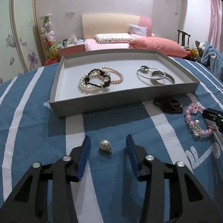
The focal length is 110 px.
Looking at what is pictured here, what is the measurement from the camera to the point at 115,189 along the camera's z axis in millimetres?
93

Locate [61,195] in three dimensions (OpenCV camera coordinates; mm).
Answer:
(-27, 47, 40)

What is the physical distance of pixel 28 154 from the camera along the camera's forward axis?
108 mm

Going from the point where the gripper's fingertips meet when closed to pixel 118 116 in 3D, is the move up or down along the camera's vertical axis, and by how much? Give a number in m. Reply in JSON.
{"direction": "up", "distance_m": 0.026}

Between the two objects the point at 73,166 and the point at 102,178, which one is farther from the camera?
the point at 102,178

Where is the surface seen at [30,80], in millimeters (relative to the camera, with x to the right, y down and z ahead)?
(-240, -91, 236)

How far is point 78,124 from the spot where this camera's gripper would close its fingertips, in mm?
50

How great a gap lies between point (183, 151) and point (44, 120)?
0.221 m

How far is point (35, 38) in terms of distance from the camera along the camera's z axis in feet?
3.862

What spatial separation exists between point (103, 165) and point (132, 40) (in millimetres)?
1571

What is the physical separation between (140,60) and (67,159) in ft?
1.080

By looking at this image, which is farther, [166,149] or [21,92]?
[21,92]

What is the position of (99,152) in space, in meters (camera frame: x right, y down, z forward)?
(-0.014, 0.050, 0.122)

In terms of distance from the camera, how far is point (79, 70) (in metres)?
0.251

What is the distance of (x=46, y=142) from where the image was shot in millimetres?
125

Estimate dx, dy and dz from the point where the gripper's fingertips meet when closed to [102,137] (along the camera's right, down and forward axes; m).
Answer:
(-0.008, 0.000, 0.005)

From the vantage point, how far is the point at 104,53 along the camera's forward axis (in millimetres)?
283

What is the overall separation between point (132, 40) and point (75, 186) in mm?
1600

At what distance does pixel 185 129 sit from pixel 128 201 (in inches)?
5.44

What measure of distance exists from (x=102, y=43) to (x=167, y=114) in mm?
1686

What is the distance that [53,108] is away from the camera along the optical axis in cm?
13.4

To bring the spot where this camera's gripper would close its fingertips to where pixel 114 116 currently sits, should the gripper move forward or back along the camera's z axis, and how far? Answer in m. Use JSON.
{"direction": "forward", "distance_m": 0.029}

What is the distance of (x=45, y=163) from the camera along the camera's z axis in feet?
0.345

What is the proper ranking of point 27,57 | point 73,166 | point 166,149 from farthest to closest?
1. point 27,57
2. point 166,149
3. point 73,166

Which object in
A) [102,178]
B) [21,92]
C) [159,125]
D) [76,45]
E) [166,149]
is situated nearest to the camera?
[102,178]

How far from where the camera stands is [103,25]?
1.517 metres

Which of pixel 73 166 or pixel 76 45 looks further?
pixel 76 45
